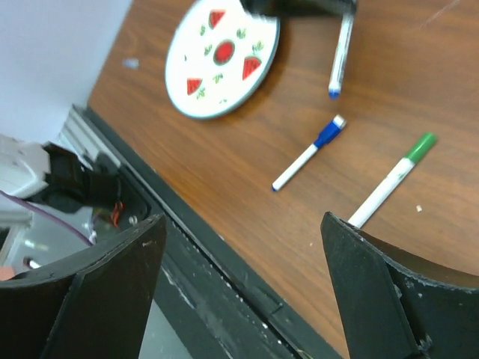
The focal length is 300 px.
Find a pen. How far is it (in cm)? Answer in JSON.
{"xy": [337, 125], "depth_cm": 31.3}
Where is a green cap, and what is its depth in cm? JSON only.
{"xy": [428, 140], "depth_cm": 26.8}
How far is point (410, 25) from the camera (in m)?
0.297
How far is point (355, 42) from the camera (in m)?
0.328
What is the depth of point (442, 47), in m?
0.278
